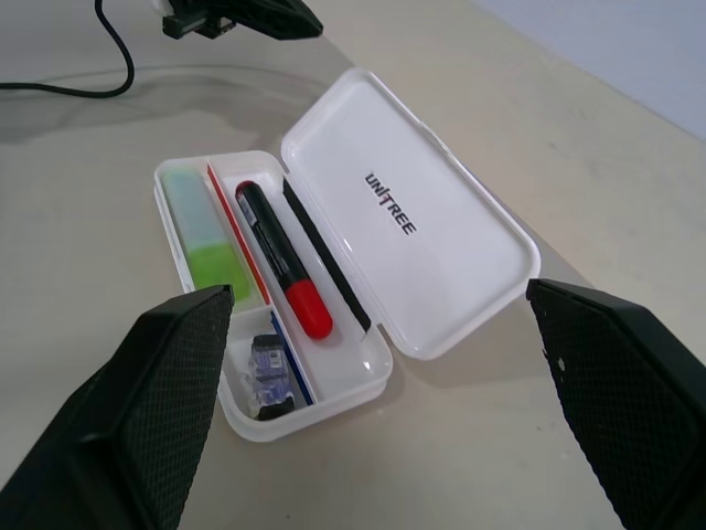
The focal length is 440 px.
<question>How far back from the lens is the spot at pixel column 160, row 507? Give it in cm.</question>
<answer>6.3 centimeters</answer>
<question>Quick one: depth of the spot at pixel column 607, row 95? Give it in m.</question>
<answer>0.546 meters</answer>
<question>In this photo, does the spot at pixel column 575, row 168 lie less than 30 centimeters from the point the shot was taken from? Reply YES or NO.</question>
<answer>NO</answer>
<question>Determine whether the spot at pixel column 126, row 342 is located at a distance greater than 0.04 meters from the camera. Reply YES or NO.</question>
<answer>YES</answer>
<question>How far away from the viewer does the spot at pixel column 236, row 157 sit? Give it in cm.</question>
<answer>31.7 centimeters</answer>
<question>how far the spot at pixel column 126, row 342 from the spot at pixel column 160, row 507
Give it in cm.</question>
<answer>2.5 centimeters</answer>
